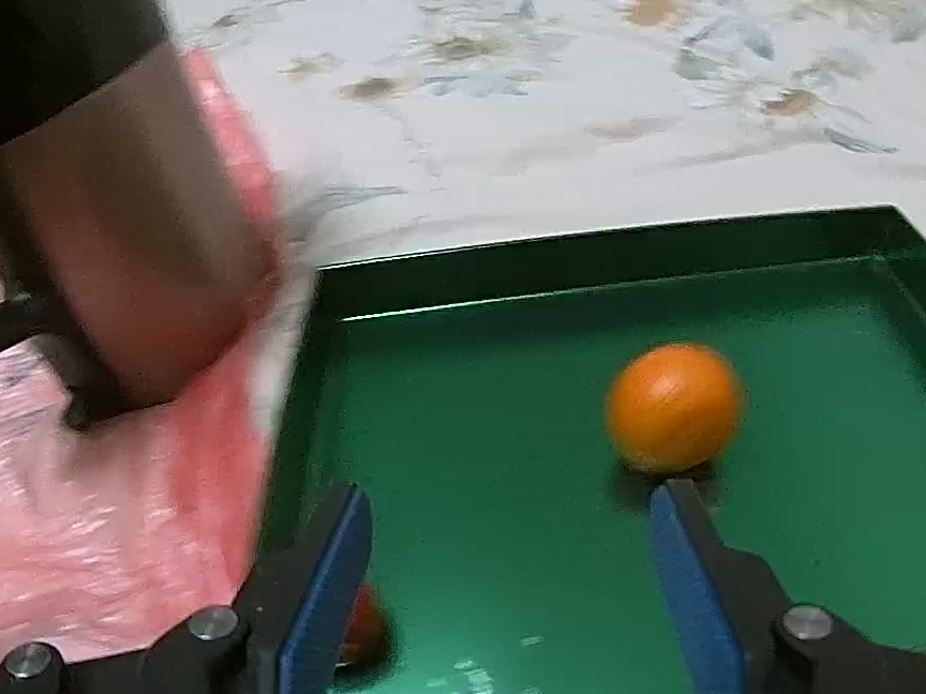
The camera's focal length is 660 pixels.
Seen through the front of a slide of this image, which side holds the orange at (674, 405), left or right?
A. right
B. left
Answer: A
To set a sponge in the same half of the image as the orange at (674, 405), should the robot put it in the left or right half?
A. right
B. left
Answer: A
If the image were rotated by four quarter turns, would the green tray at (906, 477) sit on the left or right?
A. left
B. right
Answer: B
